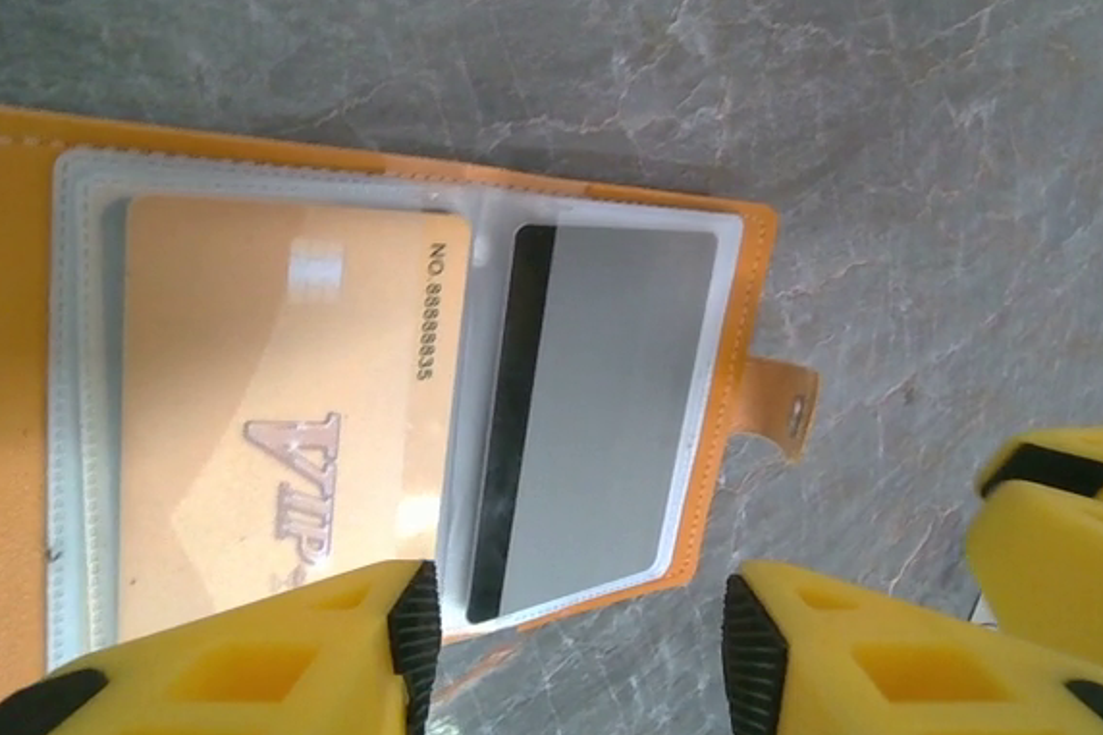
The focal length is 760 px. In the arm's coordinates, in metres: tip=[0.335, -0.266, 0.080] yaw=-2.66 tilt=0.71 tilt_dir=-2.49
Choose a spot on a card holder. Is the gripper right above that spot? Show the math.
Card holder: at (47, 408)
Going straight down, the gripper lands at: (378, 433)
Gap right in the picture: about -0.046 m
Gap up in the picture: about 0.018 m
Picture right, in the arm's axes = (cos(yaw), sin(yaw)) = (cos(-2.66), sin(-2.66)) = (-0.886, -0.463)
Picture up, in the arm's axes = (-sin(yaw), cos(yaw)) = (0.463, -0.886)
Move = gap right * picture right + gap up * picture up = -0.046 * (-0.886, -0.463) + 0.018 * (0.463, -0.886) = (0.049, 0.005) m
Target = tip + move = (0.335, -0.266) + (0.049, 0.005) = (0.384, -0.261) m
Distance to move = sqrt(0.049^2 + 0.005^2) = 0.049 m
Lined up (within 0.02 m)? 0.049 >= 0.02, so no
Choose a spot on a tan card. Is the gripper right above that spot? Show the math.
Tan card: at (295, 326)
Going straight down, the gripper lands at: (378, 433)
Gap right in the picture: about -0.012 m
Gap up in the picture: about 0.023 m
Picture right, in the arm's axes = (cos(yaw), sin(yaw)) = (cos(-2.66), sin(-2.66)) = (-0.886, -0.463)
Picture up, in the arm's axes = (-sin(yaw), cos(yaw)) = (0.463, -0.886)
Move = gap right * picture right + gap up * picture up = -0.012 * (-0.886, -0.463) + 0.023 * (0.463, -0.886) = (0.021, -0.015) m
Target = tip + move = (0.335, -0.266) + (0.021, -0.015) = (0.356, -0.281) m
Distance to move = sqrt(0.021^2 + (-0.015)^2) = 0.026 m
Lined up (within 0.02 m)? 0.026 >= 0.02, so no
